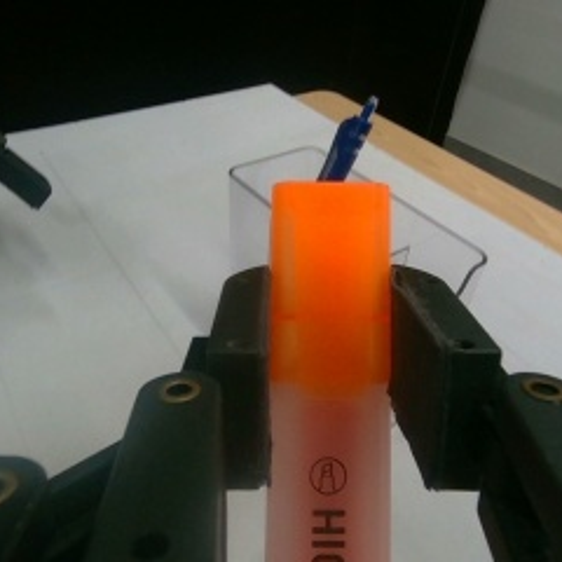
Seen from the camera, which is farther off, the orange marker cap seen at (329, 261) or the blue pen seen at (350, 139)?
The blue pen

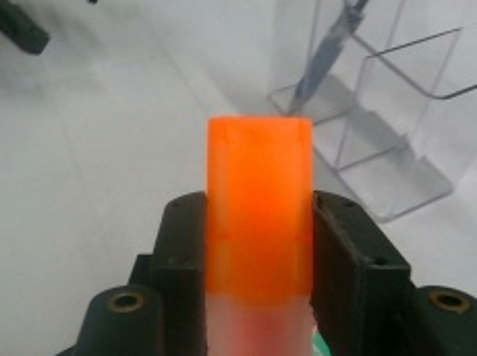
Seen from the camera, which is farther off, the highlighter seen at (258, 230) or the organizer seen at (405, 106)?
The organizer

